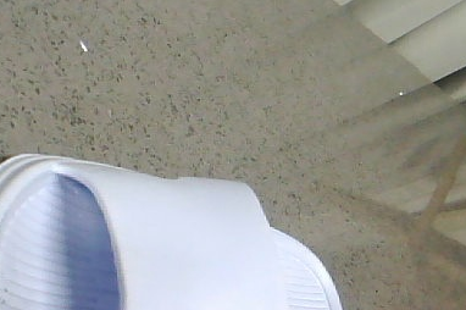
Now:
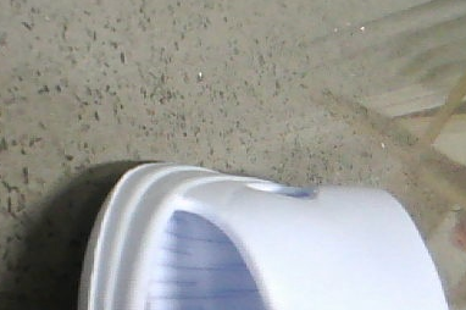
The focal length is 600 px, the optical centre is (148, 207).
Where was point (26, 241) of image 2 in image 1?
out of view
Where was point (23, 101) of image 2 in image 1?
out of view
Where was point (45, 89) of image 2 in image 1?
out of view
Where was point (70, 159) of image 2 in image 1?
out of view
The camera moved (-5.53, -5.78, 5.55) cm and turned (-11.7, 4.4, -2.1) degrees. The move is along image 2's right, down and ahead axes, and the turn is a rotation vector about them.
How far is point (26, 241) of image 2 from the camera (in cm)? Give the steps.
Match in image 1: out of view, so can't triangulate
Depth ≈ 14.1 cm
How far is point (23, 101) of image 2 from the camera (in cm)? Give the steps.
Match in image 1: out of view, so can't triangulate
Depth ≈ 14.8 cm
